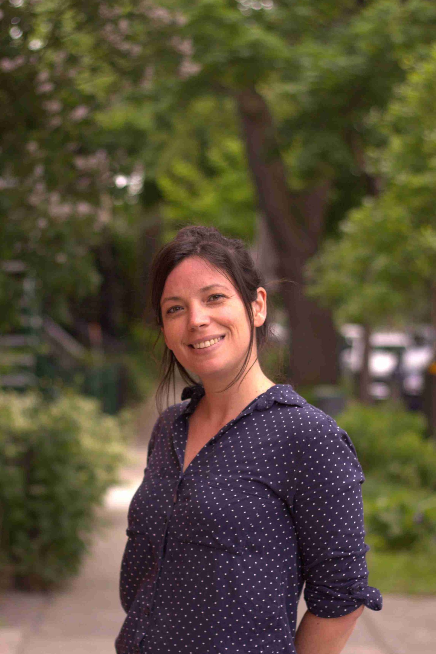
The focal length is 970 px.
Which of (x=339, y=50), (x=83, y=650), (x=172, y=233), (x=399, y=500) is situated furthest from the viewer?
(x=172, y=233)

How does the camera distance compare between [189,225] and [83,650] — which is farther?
[83,650]

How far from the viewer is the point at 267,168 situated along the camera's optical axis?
15.1 meters

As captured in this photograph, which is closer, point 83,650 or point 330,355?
point 83,650

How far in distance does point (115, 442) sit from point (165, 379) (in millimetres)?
6305

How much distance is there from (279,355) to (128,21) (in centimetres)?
424

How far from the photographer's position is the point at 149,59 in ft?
20.6

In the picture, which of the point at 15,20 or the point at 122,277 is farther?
the point at 122,277

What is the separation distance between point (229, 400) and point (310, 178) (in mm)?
10853

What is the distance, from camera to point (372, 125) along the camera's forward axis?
35.3 ft

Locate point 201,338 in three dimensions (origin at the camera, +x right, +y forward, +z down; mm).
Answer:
(-35, 2017, 25)

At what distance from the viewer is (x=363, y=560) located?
1.92m

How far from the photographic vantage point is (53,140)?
564 centimetres

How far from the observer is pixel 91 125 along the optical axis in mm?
5761

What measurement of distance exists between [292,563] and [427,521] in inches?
216

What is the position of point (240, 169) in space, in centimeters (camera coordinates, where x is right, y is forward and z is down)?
(57, 2439, -395)

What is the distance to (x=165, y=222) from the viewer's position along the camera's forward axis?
26814 mm

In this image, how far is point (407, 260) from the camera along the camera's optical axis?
9267mm

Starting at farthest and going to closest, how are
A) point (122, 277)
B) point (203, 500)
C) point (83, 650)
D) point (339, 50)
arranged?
point (122, 277) → point (339, 50) → point (83, 650) → point (203, 500)

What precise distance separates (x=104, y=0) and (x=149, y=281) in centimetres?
406

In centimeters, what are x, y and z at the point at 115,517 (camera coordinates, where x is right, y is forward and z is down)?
(-93, 868, 172)

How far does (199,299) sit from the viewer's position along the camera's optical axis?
2035 mm

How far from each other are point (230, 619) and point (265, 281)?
2.54 feet
